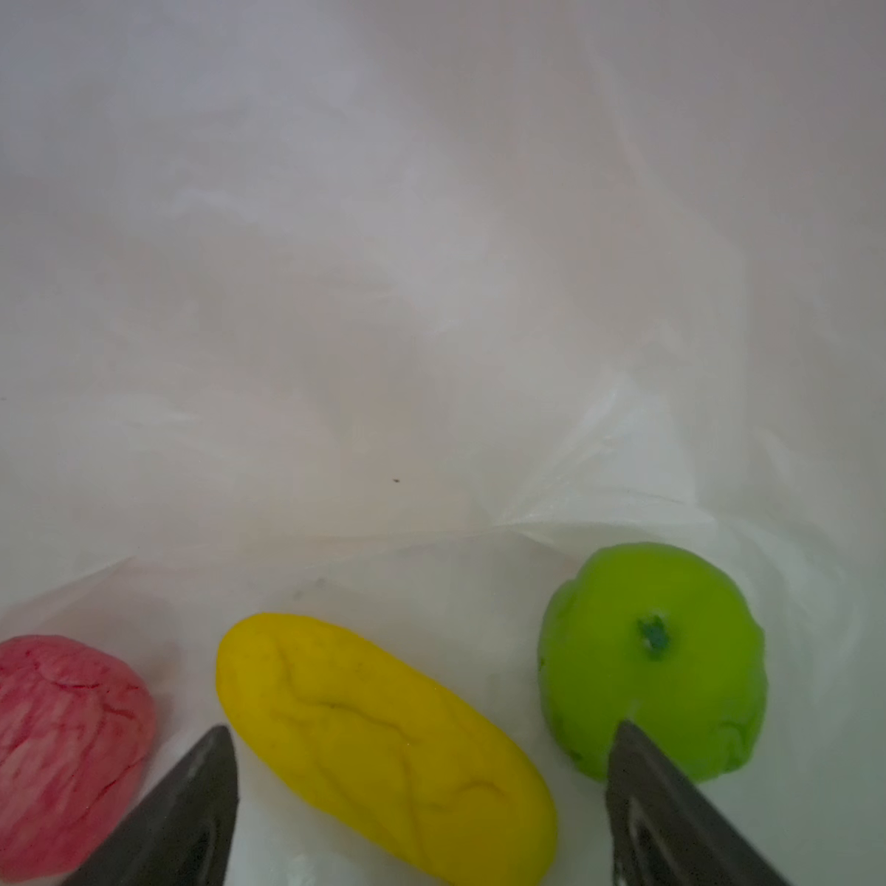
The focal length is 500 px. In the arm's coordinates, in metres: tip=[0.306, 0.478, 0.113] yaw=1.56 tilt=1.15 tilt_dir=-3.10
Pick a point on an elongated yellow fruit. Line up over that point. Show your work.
Elongated yellow fruit: pixel (378, 746)
Spot straight below the gripper: (439, 805)
Gap right in the picture ≈ -0.018 m
Gap up in the picture ≈ 0.014 m
Picture right, in the arm's axes = (cos(yaw), sin(yaw)) = (cos(1.56), sin(1.56)) = (0.011, 1.000)
Picture up, in the arm's axes = (-sin(yaw), cos(yaw)) = (-1.000, 0.011)
Move = gap right × picture right + gap up × picture up = -0.018 × (0.011, 1.000) + 0.014 × (-1.000, 0.011) = (-0.014, -0.018) m
Goal = tip + move = (0.306, 0.478) + (-0.014, -0.018) = (0.292, 0.460) m
Distance to move = √((-0.014)² + (-0.018)²) = 0.023 m
Already lined up (within 0.02 m)? 0.023 ≥ 0.02, so no
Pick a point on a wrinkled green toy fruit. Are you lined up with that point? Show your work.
Wrinkled green toy fruit: pixel (653, 638)
Spot straight below the gripper: (439, 805)
Gap right in the picture ≈ 0.068 m
Gap up in the picture ≈ 0.037 m
Picture right, in the arm's axes = (cos(yaw), sin(yaw)) = (cos(1.56), sin(1.56)) = (0.011, 1.000)
Picture up, in the arm's axes = (-sin(yaw), cos(yaw)) = (-1.000, 0.011)
Move = gap right × picture right + gap up × picture up = 0.068 × (0.011, 1.000) + 0.037 × (-1.000, 0.011) = (-0.036, 0.068) m
Goal = tip + move = (0.306, 0.478) + (-0.036, 0.068) = (0.270, 0.546) m
Distance to move = √((-0.036)² + 0.068²) = 0.077 m
Lined up (within 0.02 m)? 0.077 ≥ 0.02, so no
